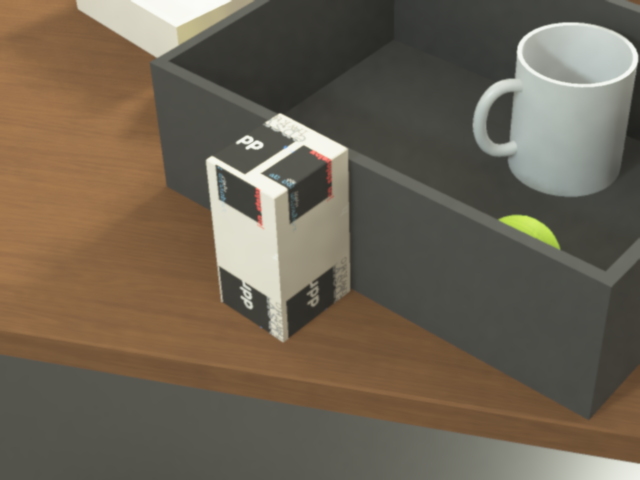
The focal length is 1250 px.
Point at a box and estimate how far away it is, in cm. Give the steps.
Pixel: (281, 225)
Endpoints: (272, 118), (295, 332)
Apparent size = sqrt((295 - 272)^2 + (332 - 118)^2) = 215 px
True size ≈ 15.4 cm
Distance from the camera = focal length * true size / apparent size = 1250 * 15.4 / 215 = 89.5 cm
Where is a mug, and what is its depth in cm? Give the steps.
Pixel: (565, 117)
Endpoints: (538, 190), (566, 23)
Apparent size = sqrt((566 - 538)^2 + (190 - 23)^2) = 169 px
True size ≈ 13.5 cm
Distance from the camera = focal length * true size / apparent size = 1250 * 13.5 / 169 = 99.9 cm
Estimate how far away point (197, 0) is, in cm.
125.3
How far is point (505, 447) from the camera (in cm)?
163.3
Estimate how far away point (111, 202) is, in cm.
101.6
